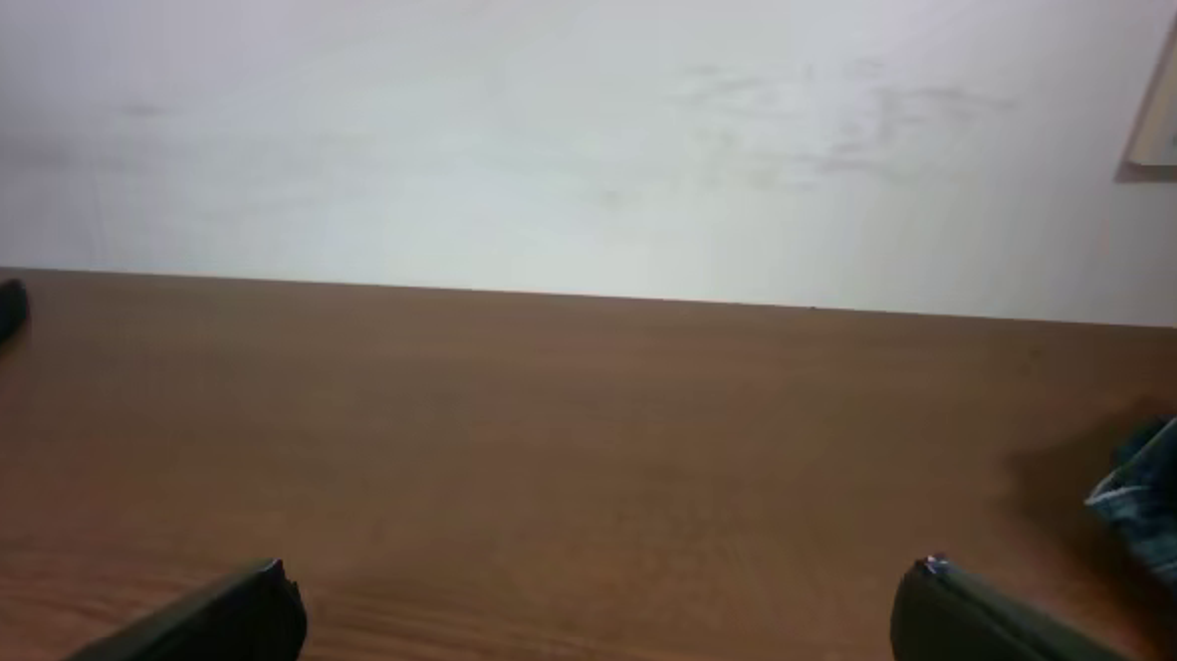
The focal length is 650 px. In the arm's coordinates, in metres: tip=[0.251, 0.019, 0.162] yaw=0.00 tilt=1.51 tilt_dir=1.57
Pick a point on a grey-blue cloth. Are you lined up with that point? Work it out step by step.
Grey-blue cloth: pixel (1128, 504)
Going straight down, the gripper lands: below the picture
Error right in the picture ≈ 0.254 m
Error up in the picture ≈ 0.171 m
Picture right, in the arm's axes = (cos(yaw), sin(yaw)) = (cos(0.00), sin(0.00)) = (1.000, 0.000)
Picture up, in the arm's axes = (-sin(yaw), cos(yaw)) = (0.000, 1.000)
Move = error right * picture right + error up * picture up = 0.254 * (1.000, 0.000) + 0.171 * (0.000, 1.000) = (0.254, 0.171) m
Target = tip + move = (0.251, 0.019) + (0.254, 0.171) = (0.505, 0.190) m
Length of the move = sqrt(0.254^2 + 0.171^2) = 0.306 m
Lined up (within 0.02 m)? 0.306 >= 0.02, so no
